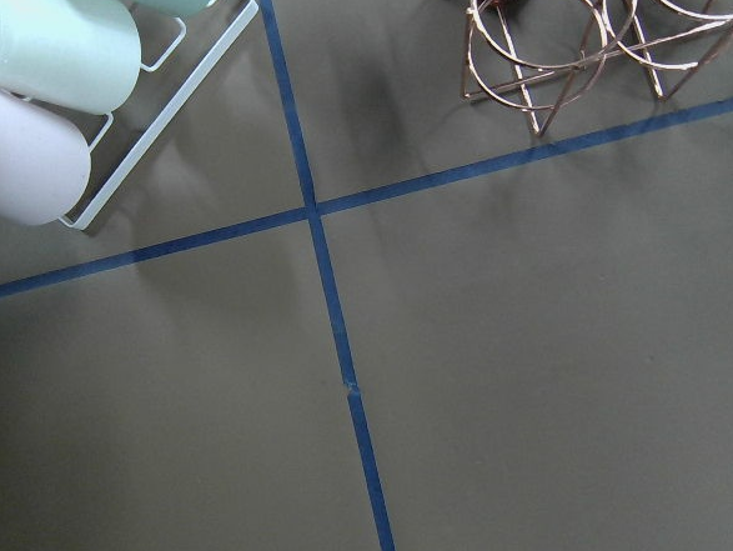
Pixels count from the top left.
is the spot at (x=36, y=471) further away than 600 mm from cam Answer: no
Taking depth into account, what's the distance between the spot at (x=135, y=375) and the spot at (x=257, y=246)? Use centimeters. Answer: 13.7 cm
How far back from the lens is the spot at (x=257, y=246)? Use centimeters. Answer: 44.0 cm
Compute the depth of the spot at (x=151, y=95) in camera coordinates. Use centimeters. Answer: 46.0 cm
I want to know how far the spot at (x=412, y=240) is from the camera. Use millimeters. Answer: 426 mm
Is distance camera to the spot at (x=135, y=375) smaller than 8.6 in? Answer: no
